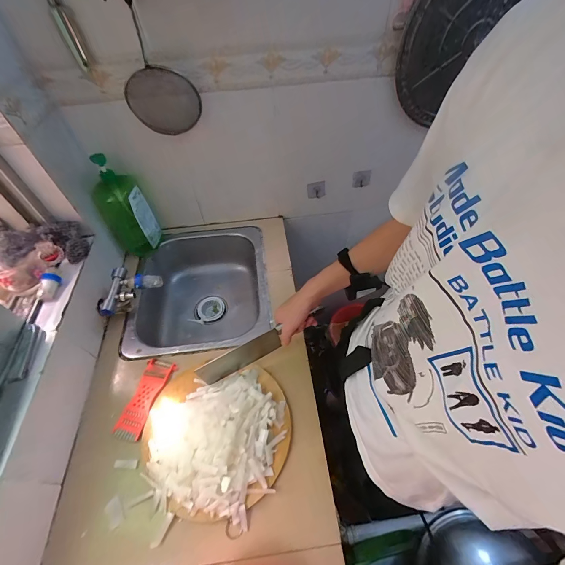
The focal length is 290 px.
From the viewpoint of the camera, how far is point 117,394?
653mm

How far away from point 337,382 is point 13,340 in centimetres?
113.4

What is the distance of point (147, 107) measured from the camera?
658 millimetres

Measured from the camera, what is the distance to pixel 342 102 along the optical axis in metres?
0.723

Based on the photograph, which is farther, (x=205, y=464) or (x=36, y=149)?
(x=36, y=149)

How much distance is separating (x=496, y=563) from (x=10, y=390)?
1260mm

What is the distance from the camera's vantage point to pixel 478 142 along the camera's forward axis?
233mm

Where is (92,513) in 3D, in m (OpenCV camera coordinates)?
(-0.344, 0.420, 0.534)

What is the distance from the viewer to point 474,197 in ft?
0.730

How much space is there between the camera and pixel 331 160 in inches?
36.50

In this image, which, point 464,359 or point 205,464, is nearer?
point 464,359

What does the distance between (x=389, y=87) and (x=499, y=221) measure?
2.199 ft

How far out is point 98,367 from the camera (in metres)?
0.719

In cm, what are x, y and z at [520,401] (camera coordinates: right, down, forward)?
(15.8, 7.9, 19.5)

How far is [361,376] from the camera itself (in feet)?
1.579

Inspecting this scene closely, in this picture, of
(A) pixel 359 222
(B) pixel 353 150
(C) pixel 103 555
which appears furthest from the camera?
(A) pixel 359 222

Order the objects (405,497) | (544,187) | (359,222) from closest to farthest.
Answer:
(544,187) < (405,497) < (359,222)

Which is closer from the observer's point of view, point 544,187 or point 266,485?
point 544,187

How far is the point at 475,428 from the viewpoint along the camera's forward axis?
25.3cm

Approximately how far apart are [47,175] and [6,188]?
0.267ft

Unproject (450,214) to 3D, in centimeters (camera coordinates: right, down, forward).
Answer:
(14.1, -5.7, 24.7)

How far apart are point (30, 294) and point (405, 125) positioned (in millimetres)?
996

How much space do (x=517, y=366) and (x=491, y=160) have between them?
14.5cm
